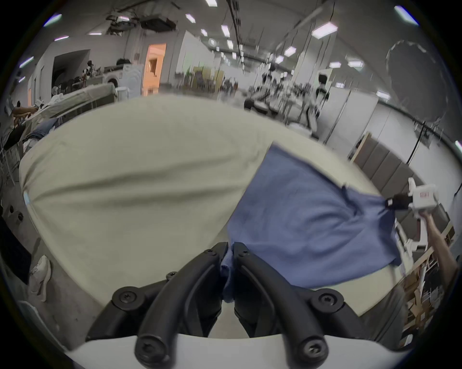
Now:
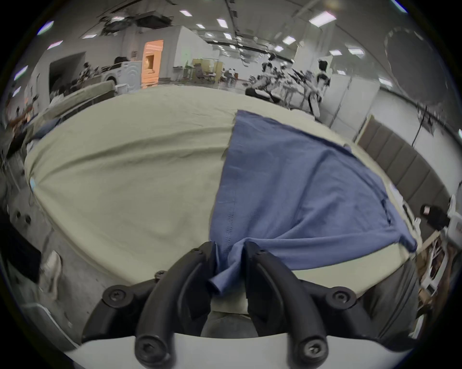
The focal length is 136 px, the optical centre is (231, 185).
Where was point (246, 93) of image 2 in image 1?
[245, 105]
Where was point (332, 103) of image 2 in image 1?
[330, 117]
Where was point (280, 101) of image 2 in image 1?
[278, 114]
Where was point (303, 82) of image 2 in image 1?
[302, 95]
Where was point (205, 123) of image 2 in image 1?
[198, 152]
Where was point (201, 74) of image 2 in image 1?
[202, 82]
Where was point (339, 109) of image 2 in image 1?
[336, 123]
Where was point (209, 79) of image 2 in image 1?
[210, 88]
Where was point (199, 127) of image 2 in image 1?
[191, 158]
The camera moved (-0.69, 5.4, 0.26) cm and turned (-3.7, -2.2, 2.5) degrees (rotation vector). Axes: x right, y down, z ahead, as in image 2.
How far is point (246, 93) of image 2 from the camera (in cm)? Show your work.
Match in image 1: (245, 105)
Lens distortion: too large to triangulate
Depth by eye ≈ 324.3 cm
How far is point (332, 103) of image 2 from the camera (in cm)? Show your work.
Match in image 1: (330, 117)
Lens distortion: too large to triangulate
Depth by eye ≈ 252.7 cm
